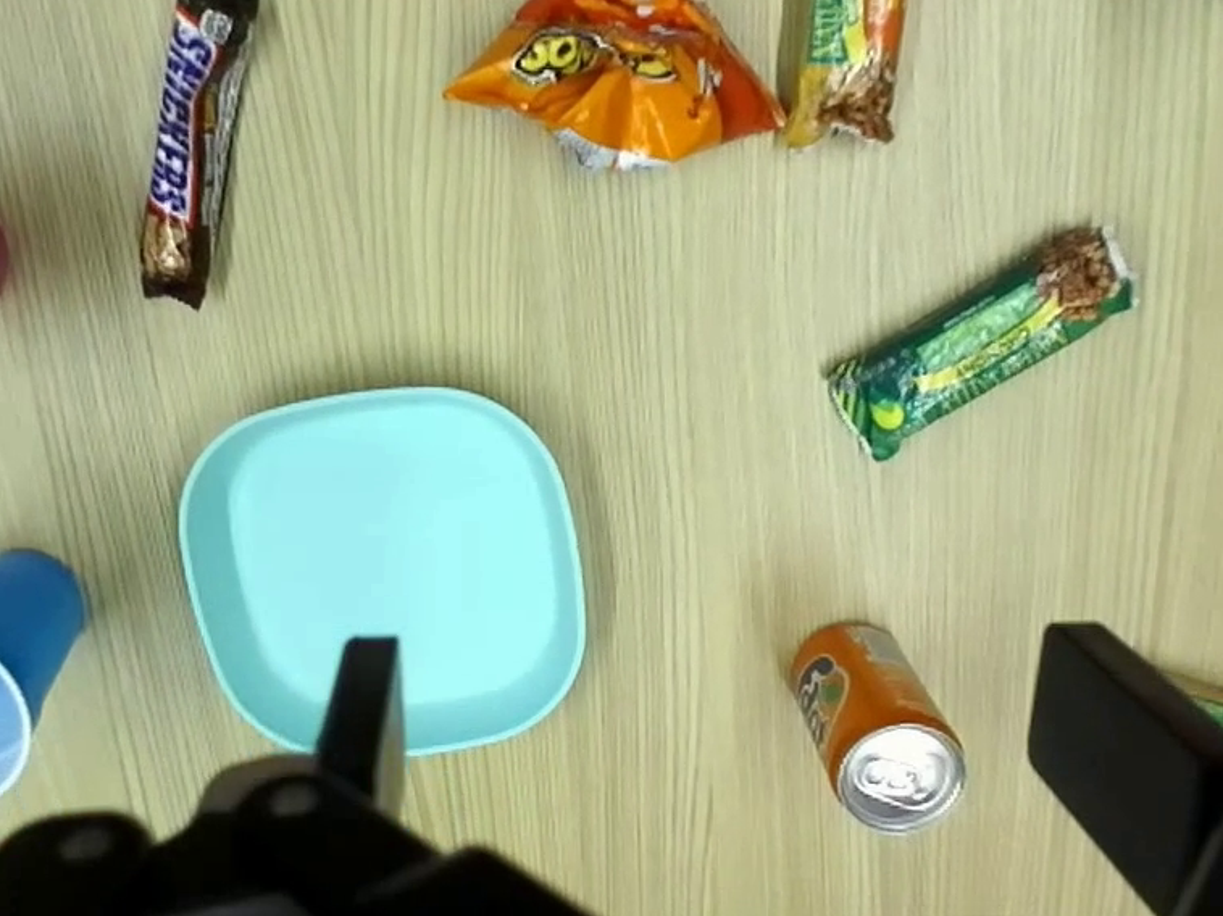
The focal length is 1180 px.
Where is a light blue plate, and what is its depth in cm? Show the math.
Pixel: (389, 541)
Opposite edges: (190, 602), (576, 547)
Size in pixels = √((576 − 190)² + (602 − 547)²) = 390 px
Physical size ≈ 19.0 cm
Depth = focal length × physical size ÷ size in pixels = 1180 × 19.0 ÷ 390 = 57.5 cm
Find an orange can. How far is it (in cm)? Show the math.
Pixel: (873, 728)
Opposite edges: (820, 760), (926, 692)
Size in pixels = √((926 − 820)² + (760 − 692)²) = 126 px
Physical size ≈ 5.5 cm
Depth = focal length × physical size ÷ size in pixels = 1180 × 5.5 ÷ 126 = 51.5 cm
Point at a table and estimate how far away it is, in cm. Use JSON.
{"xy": [683, 302], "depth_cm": 53.6}
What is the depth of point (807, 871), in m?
0.639
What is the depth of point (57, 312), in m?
0.548
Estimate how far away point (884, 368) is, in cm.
52.1
